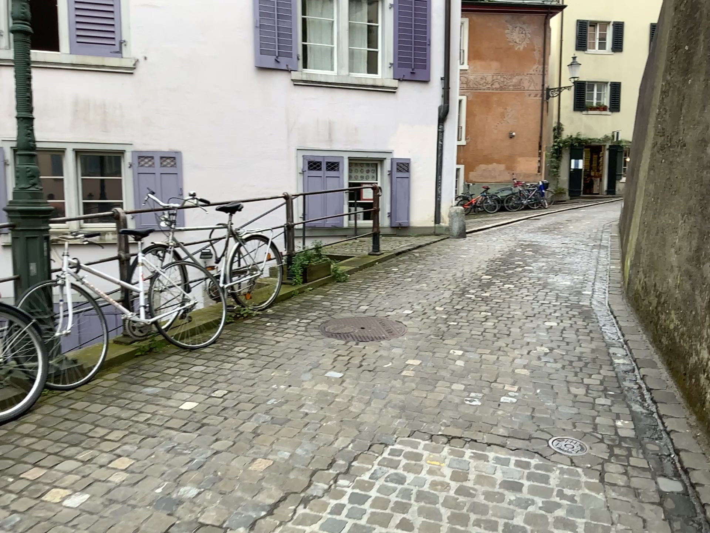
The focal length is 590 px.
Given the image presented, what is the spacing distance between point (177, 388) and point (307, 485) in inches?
52.2

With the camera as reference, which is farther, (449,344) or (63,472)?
(449,344)

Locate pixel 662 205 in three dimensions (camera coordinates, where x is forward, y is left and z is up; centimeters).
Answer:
(410, -218, 43)

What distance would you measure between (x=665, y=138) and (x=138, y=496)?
3.94 m

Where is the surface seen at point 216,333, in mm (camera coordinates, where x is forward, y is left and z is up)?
(4523, 1018, -508)

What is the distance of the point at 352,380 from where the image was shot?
364 centimetres

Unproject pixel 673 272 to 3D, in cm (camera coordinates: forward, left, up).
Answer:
(368, -203, -3)

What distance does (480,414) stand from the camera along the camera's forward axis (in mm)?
3195

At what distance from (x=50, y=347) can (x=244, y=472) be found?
5.26 feet

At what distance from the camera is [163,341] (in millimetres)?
4328

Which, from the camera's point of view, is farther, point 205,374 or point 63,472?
point 205,374

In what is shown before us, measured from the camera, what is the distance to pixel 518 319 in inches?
194

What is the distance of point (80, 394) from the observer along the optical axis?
134 inches

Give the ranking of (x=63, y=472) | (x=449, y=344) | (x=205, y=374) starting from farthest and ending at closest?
(x=449, y=344) > (x=205, y=374) > (x=63, y=472)

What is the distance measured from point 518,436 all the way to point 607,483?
1.63ft

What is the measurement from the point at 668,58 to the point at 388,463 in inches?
131

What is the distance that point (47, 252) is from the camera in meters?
3.53

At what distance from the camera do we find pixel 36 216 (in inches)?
137

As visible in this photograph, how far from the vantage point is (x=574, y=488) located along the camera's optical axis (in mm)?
2492

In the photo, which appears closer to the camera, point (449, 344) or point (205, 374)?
point (205, 374)

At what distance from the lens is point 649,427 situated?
9.86 feet

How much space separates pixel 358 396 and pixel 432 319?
1727 mm

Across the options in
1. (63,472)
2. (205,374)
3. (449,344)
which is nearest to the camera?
(63,472)
